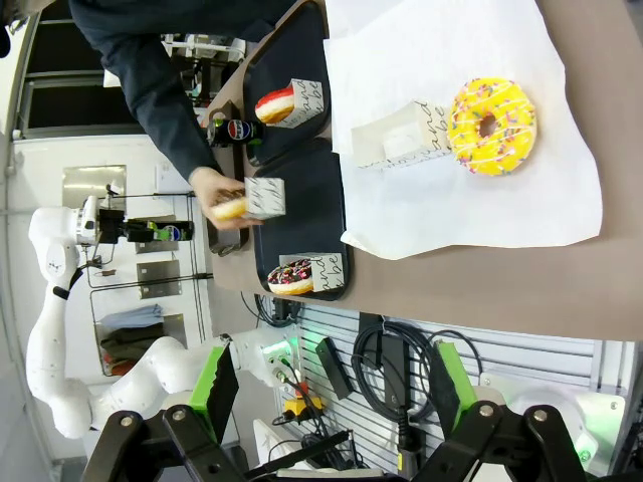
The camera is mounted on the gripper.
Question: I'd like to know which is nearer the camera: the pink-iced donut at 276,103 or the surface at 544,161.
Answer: The surface at 544,161

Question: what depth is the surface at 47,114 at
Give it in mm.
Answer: 2734 millimeters

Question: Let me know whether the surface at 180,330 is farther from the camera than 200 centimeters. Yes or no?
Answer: Yes

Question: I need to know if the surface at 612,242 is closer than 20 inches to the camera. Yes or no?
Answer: Yes

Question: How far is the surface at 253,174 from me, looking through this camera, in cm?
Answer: 75.0 centimeters

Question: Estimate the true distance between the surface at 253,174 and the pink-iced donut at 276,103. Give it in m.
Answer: 0.225 meters

